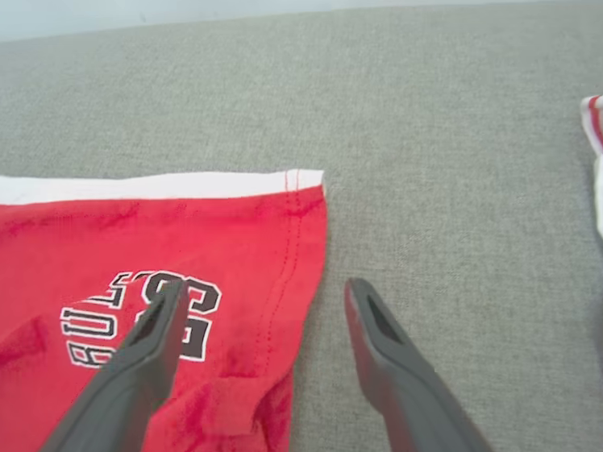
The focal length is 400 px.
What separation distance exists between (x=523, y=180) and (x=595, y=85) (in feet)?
0.301

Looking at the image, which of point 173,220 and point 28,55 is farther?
point 28,55

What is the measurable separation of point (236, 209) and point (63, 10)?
523mm

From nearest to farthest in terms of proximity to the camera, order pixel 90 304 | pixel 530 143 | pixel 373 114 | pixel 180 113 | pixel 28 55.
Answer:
1. pixel 90 304
2. pixel 530 143
3. pixel 373 114
4. pixel 180 113
5. pixel 28 55

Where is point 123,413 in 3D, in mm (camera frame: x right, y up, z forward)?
(-31, -33, 65)

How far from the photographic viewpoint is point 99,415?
63 mm

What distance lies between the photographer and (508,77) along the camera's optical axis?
0.801ft

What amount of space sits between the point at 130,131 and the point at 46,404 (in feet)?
0.548

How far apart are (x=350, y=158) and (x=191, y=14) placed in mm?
406

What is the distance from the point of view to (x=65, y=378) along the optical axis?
153mm

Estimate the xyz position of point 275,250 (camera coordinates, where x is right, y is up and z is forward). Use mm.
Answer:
(-12, -11, 175)

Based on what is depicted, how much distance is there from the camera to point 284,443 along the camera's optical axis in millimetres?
131

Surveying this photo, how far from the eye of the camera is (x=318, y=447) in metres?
0.146

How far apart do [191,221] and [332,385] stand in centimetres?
9.8

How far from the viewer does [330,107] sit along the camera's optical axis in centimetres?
24.4

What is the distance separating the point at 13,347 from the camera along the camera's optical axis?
0.515 ft

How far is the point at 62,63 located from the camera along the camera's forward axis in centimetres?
32.5

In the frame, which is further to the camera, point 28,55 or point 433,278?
point 28,55

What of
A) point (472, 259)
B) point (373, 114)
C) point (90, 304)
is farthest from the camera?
point (373, 114)

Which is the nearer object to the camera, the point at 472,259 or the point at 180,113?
the point at 472,259

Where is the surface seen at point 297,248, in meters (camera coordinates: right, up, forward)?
(-0.002, -0.010, 0.174)

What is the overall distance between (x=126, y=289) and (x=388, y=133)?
0.516 feet

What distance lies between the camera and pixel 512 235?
18.2 cm
